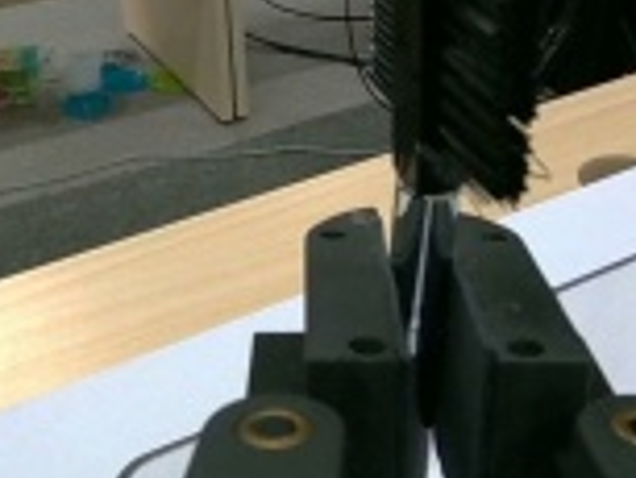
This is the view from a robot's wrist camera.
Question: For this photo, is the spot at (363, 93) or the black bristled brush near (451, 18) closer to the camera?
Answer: That would be the black bristled brush near (451, 18).

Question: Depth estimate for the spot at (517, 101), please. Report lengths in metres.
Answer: The camera is 0.083 metres from the spot at (517, 101).

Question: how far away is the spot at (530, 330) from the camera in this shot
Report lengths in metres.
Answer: The depth is 0.082 metres.

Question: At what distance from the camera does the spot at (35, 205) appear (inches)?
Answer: Looks like 63.7 inches.

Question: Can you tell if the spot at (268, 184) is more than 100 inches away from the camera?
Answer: no

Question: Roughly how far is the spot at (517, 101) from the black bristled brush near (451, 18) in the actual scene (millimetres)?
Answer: Roughly 11 millimetres.

